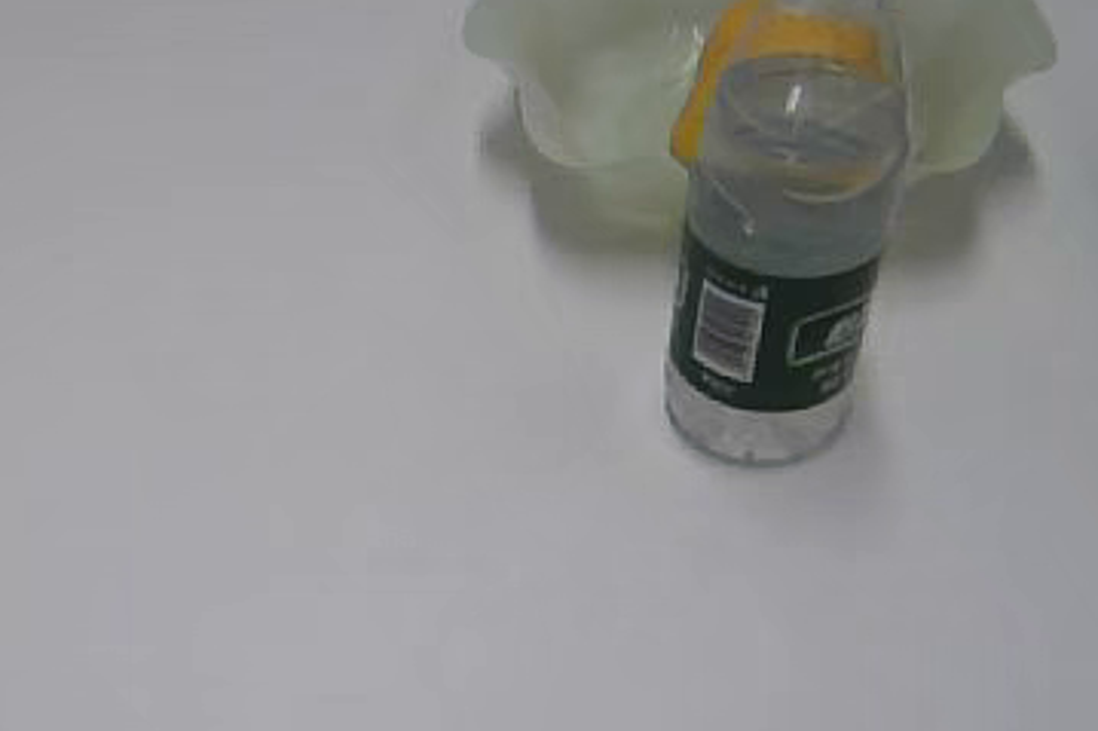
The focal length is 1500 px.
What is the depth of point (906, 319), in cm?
51.8
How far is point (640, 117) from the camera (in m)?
0.597
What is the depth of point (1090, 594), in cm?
43.7
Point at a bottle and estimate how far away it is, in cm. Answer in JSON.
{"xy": [802, 151], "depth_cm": 39.5}
